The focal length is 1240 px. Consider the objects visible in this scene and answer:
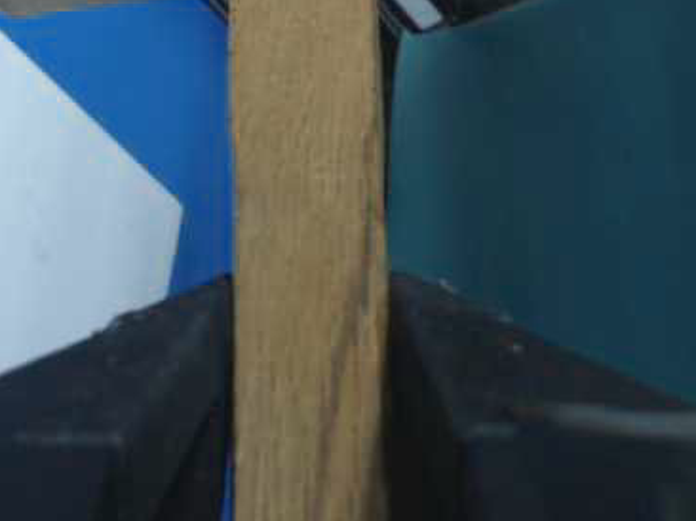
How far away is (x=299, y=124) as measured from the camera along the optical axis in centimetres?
14.3

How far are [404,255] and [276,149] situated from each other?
49.3cm

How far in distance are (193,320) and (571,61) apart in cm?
55.3

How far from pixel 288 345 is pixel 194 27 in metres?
0.522

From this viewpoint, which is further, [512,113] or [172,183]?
[512,113]

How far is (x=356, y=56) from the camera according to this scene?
0.145 metres

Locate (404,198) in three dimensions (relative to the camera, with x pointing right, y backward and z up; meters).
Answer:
(0.030, -0.660, 0.033)

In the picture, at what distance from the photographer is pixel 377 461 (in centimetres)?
13.2

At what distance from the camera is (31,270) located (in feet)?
1.455

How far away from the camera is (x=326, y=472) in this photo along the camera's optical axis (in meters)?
0.132

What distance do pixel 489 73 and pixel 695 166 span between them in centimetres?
17.7

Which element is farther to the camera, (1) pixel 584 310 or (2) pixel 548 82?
(2) pixel 548 82

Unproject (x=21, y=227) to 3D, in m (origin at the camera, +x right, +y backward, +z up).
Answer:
(-0.119, -0.449, 0.012)

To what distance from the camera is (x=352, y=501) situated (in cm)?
13.1

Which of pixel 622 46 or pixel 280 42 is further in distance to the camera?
pixel 622 46

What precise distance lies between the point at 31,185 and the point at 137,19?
0.501 feet

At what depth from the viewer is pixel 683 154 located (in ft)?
1.793

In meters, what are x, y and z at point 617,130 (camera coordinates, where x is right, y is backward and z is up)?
(0.127, -0.587, 0.062)

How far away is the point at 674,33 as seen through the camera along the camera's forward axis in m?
0.604

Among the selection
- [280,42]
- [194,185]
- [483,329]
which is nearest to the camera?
[483,329]

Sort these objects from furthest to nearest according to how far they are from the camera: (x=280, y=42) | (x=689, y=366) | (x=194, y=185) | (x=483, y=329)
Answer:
(x=194, y=185) → (x=689, y=366) → (x=280, y=42) → (x=483, y=329)

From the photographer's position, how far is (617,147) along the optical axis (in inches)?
22.85

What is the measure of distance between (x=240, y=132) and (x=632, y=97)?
1.569 ft
